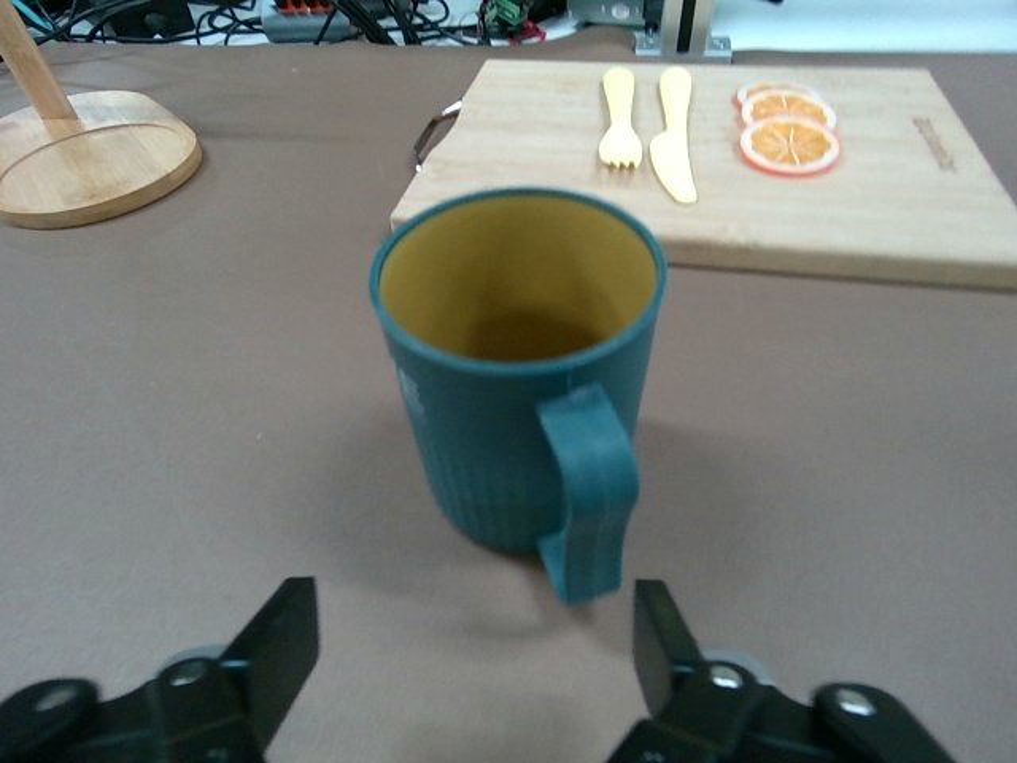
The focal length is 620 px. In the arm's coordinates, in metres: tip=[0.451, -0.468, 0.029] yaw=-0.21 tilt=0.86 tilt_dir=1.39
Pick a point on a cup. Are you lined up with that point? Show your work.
Cup: at (518, 366)
Spot straight below the gripper: (486, 671)
Offset right in the image ≈ 0.015 m
Offset up in the image ≈ 0.035 m
Image right, in the arm's axes = (cos(yaw), sin(yaw)) = (cos(-0.21), sin(-0.21)) = (0.978, -0.208)
Image up, in the arm's axes = (-sin(yaw), cos(yaw)) = (0.208, 0.978)
Move = offset right * image right + offset up * image up = 0.015 * (0.978, -0.208) + 0.035 * (0.208, 0.978) = (0.022, 0.031) m
Target = tip + move = (0.451, -0.468) + (0.022, 0.031) = (0.473, -0.437) m
Distance to move = sqrt(0.022^2 + 0.031^2) = 0.038 m
Lined up (within 0.02 m)? 0.038 >= 0.02, so no
